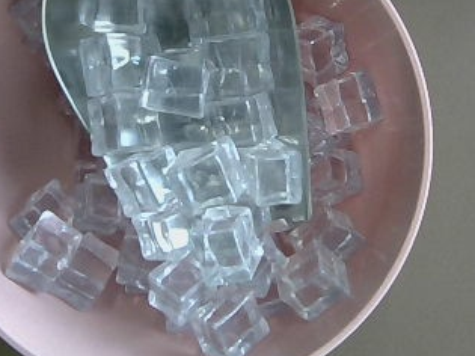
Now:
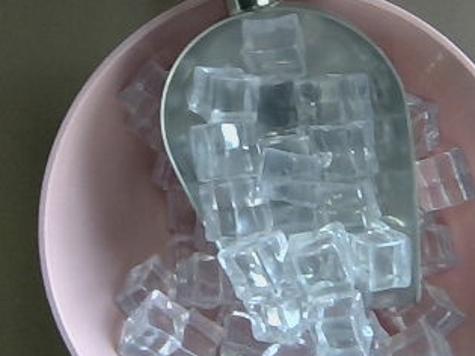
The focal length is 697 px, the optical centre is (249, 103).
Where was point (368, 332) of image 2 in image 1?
[258, 251]
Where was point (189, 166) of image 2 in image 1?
[79, 82]
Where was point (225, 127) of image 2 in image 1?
[111, 38]
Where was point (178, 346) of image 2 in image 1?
[67, 266]
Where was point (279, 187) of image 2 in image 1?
[166, 100]
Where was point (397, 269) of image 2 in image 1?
[290, 187]
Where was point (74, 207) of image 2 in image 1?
out of view
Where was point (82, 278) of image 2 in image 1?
out of view
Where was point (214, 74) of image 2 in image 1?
out of view
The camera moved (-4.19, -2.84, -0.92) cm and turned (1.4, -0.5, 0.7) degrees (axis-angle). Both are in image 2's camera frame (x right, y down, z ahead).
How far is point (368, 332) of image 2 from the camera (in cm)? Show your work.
In image 1: (258, 251)
Lens distortion: small
Corrected for the turn = (258, 251) rotated by (-1.4, 0.5, -0.7) degrees = (266, 269)
Disparity in x = 266 − 368 = -102 px
Pixels from centre = 266 − 249 = 17 px
Depth = (focal length × move right − pixels from centre × move ahead) ÷ disparity = (697 × (-4.19) − 17 × (-0.92)) ÷ (-102) = (-2920.43 − (-15.64)) ÷ (-102) = -2904.79 ÷ (-102) = 28.5 cm
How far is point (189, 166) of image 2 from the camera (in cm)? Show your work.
In image 1: (79, 82)
Lens distortion: small
Corrected for the turn = (79, 82) rotated by (-1.4, 0.5, -0.7) degrees = (85, 101)
Disparity in x = 85 − 189 = -104 px
Pixels from centre = 85 − 249 = -164 px
Depth = (focal length × move right − pixels from centre × move ahead) ÷ disparity = (697 × (-4.19) − (-164) × (-0.92)) ÷ (-104) = (-2920.43 − 150.88) ÷ (-104) = -3071.31 ÷ (-104) = 29.5 cm
